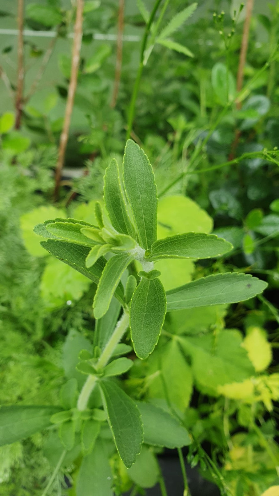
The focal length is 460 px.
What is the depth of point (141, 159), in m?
0.161
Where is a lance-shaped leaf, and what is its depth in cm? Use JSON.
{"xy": [141, 193], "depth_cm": 16.2}
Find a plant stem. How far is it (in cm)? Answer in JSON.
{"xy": [102, 360], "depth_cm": 20.4}
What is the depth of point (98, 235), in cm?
15.2
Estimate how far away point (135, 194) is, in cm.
16.1
